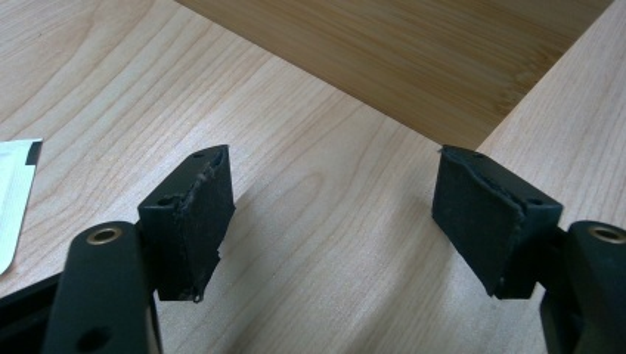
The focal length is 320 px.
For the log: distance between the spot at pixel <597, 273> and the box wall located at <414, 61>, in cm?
Roughly 6.9 cm.
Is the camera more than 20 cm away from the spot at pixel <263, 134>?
no
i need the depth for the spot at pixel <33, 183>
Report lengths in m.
About 0.107 m.
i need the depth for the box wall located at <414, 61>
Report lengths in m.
Around 0.096 m.
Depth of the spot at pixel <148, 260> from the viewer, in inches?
Roughly 2.5 in from the viewpoint.
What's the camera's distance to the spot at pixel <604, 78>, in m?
I'd say 0.131 m.
